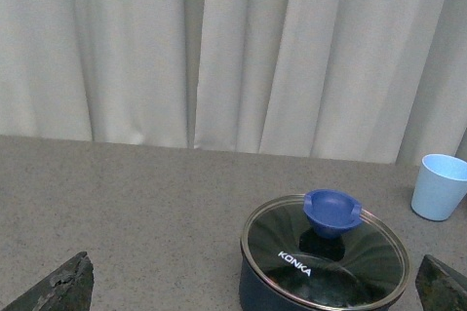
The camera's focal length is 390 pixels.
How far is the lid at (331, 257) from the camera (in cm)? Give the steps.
Actual size ≈ 16.4 cm
Edge pixels: (242, 236), (407, 275)
Size in pixels = √((407 - 242)² + (275 - 236)²) = 170 px
Depth = focal length · actual size / size in pixels = 390 · 16.4 / 170 = 37.6 cm
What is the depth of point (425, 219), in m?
0.600
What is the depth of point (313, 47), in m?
0.614
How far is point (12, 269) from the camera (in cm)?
45.9
